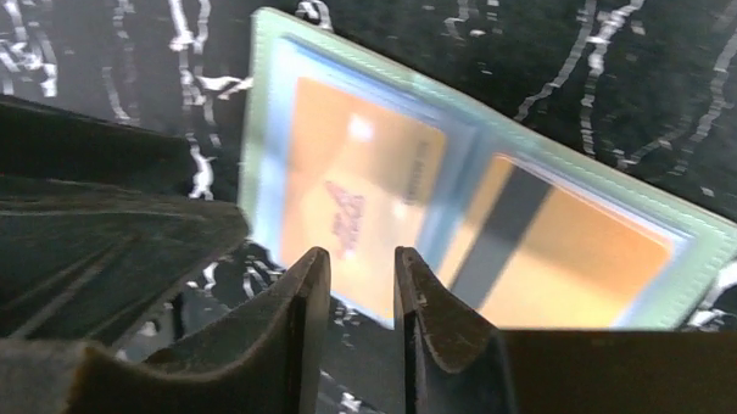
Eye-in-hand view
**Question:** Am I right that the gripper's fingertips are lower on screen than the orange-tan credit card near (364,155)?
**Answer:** yes

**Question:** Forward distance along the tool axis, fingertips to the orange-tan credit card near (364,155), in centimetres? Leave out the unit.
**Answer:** 4.4

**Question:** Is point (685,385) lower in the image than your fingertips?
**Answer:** yes

